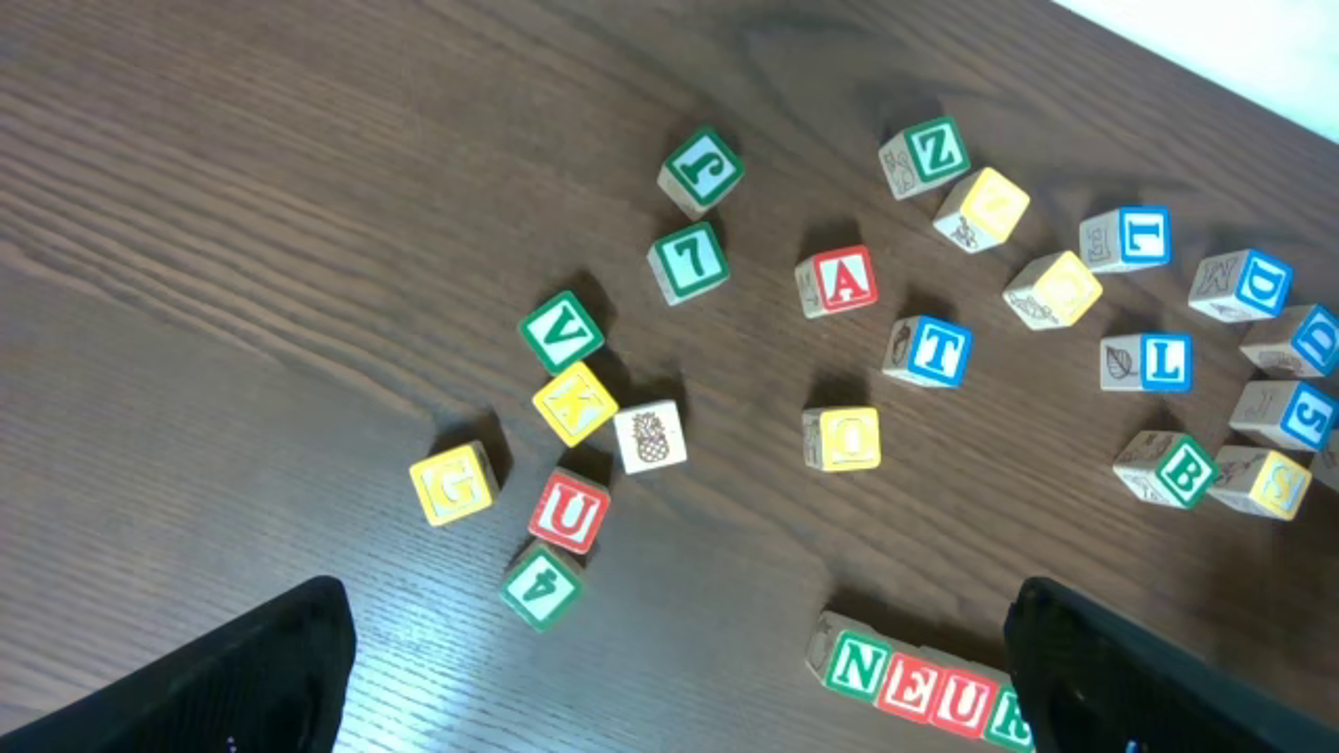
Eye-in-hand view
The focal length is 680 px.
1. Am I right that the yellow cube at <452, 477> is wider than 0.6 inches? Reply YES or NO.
YES
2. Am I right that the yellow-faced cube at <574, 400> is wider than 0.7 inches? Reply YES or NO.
YES
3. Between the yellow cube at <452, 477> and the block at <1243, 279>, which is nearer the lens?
The yellow cube
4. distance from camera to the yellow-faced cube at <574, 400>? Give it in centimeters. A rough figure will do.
Roughly 32 centimeters
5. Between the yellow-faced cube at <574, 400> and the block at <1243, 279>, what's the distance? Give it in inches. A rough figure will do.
Roughly 14 inches
